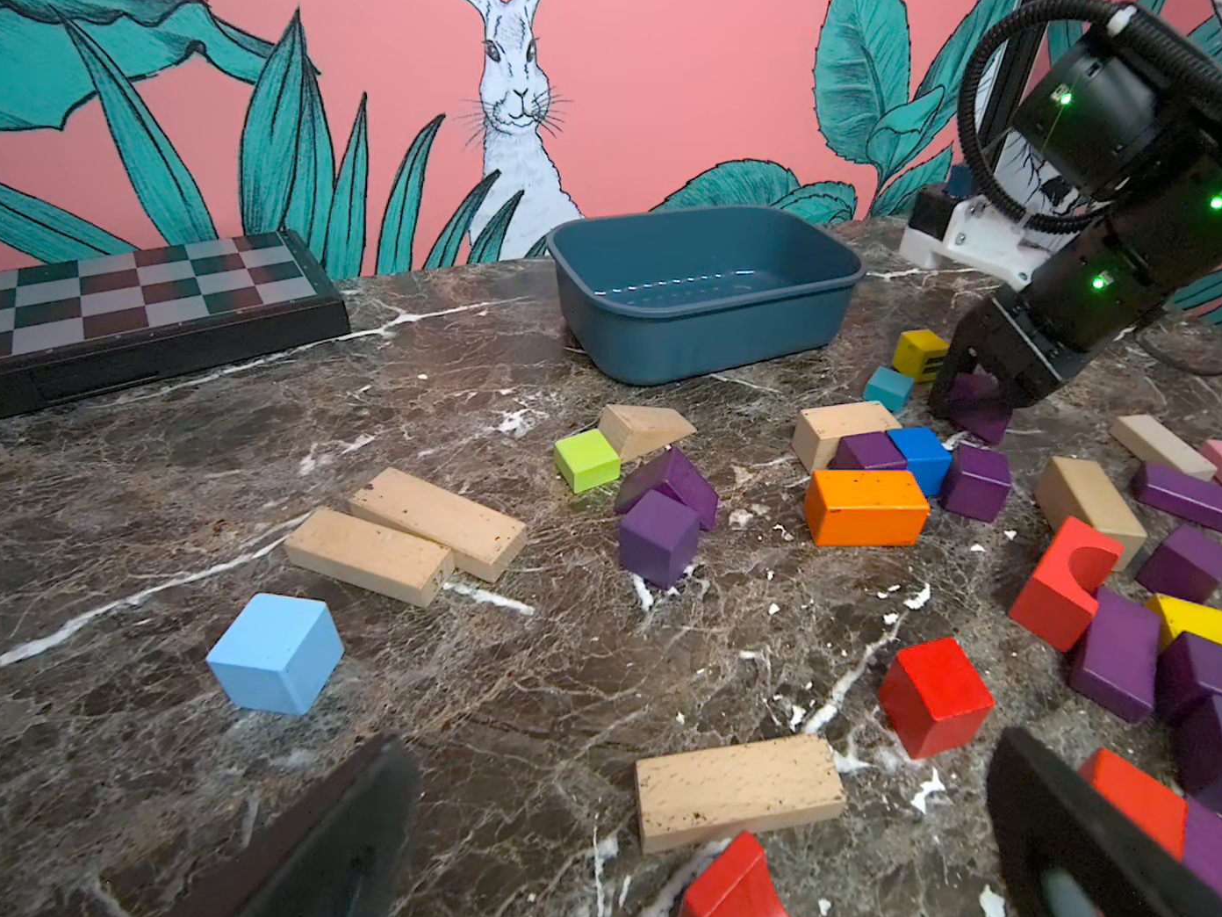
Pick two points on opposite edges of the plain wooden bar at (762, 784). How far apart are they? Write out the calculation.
Actual span ≈ 7.4 cm
Opposite edges: (639, 808), (836, 771)
Span in the image = √((836 - 639)² + (808 - 771)²) = 200 px
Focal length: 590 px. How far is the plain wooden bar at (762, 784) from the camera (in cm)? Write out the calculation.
Distance from the camera = focal length · actual span / span in the image = 590 · 7.4 / 200 = 21.8 cm
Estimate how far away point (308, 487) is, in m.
0.324
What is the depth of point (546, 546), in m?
0.308
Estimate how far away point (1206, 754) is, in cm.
23.7
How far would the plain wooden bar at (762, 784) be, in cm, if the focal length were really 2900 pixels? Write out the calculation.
Distance from the camera = focal length · actual span / span in the image = 2900 · 7.4 / 200 = 107.3 cm
